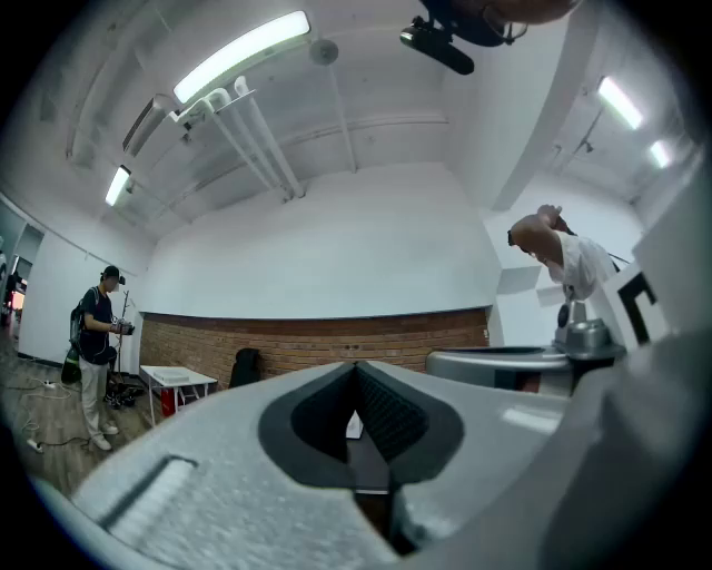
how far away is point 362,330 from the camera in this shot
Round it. 1.3 m
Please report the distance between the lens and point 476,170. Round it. 1.1 m
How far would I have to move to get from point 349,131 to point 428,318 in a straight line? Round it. 1.9 m
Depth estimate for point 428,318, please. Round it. 1.3 m
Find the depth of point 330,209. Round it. 1.6 m
